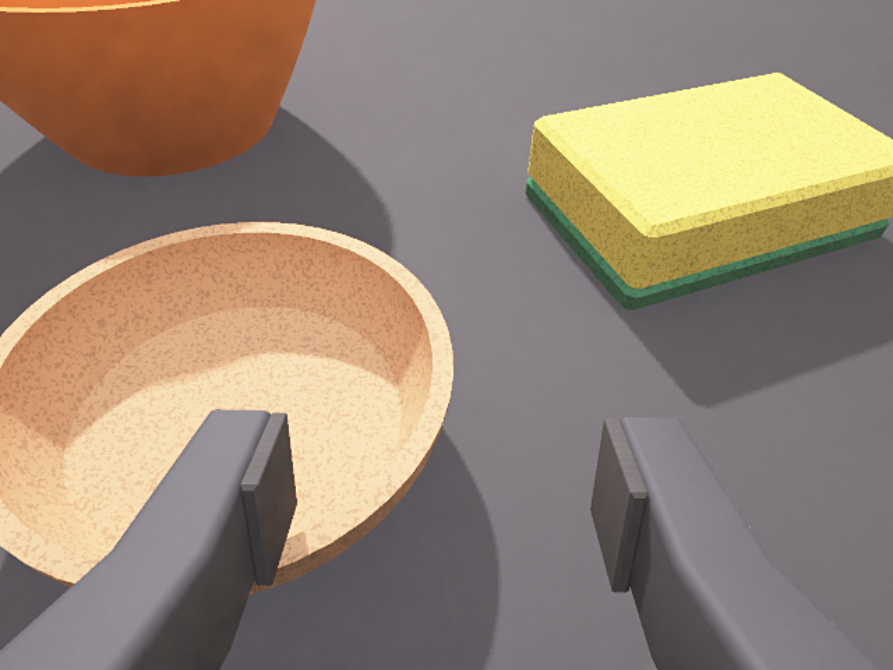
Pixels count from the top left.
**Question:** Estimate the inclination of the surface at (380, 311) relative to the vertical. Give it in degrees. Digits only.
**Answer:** 23

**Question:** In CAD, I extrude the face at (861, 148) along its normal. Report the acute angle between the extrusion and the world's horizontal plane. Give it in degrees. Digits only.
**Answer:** 90

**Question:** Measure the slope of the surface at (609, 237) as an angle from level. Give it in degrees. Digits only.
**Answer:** 90

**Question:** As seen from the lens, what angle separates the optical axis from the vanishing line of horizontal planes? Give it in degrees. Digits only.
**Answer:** 46

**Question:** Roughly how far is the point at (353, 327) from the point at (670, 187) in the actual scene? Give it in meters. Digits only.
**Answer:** 0.081

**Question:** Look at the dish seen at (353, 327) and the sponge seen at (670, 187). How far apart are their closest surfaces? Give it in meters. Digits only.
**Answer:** 0.051

